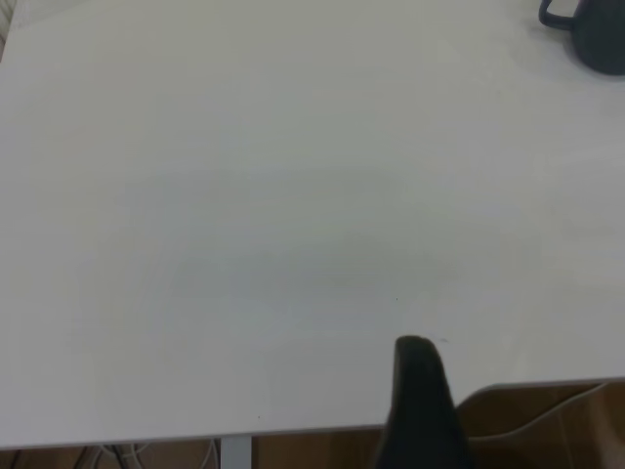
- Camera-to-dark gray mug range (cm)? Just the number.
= 53.6
